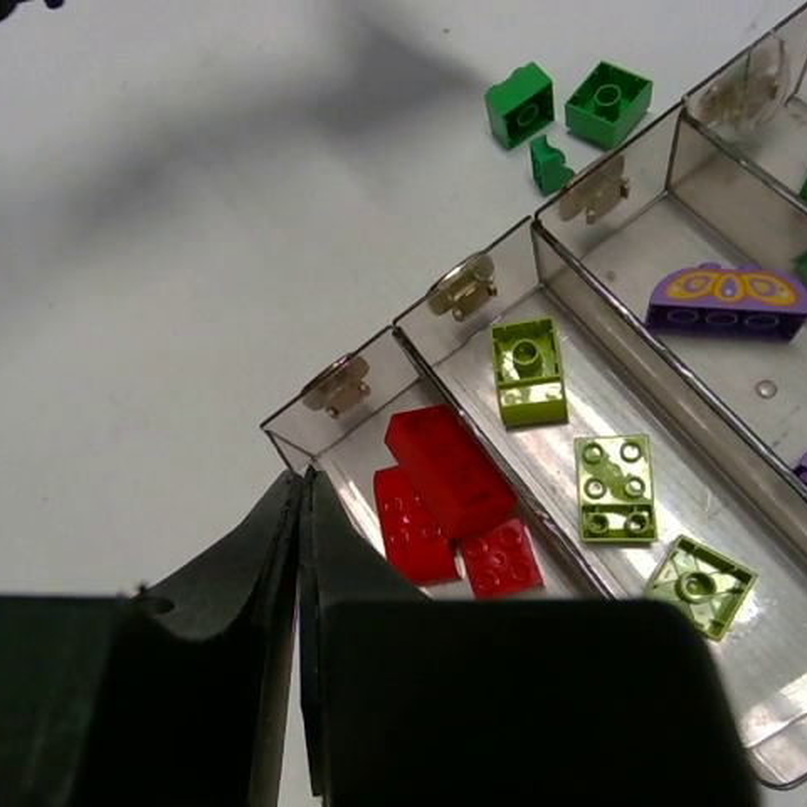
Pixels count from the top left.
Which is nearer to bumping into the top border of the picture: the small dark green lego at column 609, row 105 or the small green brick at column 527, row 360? The small dark green lego
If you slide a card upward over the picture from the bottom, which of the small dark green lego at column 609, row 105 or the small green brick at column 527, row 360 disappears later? The small dark green lego
